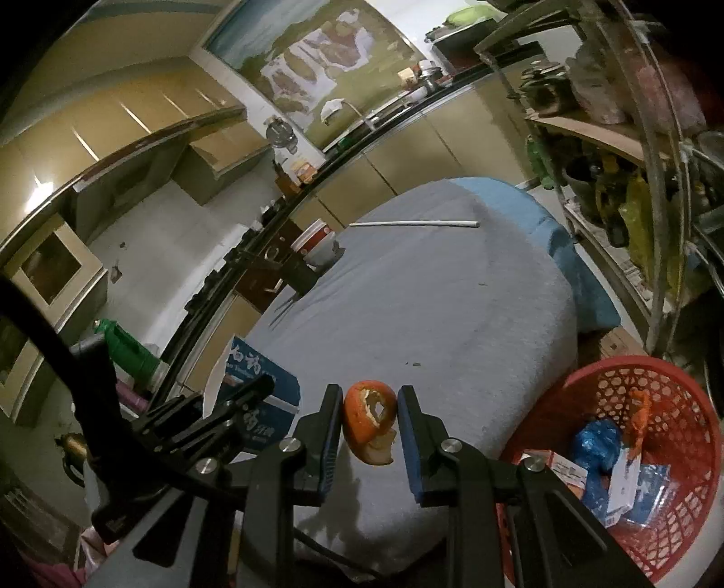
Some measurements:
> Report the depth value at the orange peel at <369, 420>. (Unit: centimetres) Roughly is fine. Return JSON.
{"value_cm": 10}
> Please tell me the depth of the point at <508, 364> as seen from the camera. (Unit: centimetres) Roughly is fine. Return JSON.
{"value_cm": 23}
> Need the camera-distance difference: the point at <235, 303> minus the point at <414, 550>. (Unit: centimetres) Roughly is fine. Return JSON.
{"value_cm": 78}
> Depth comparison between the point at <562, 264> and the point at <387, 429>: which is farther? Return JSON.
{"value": "point at <562, 264>"}
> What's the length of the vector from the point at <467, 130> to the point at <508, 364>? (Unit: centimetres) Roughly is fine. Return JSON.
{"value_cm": 150}
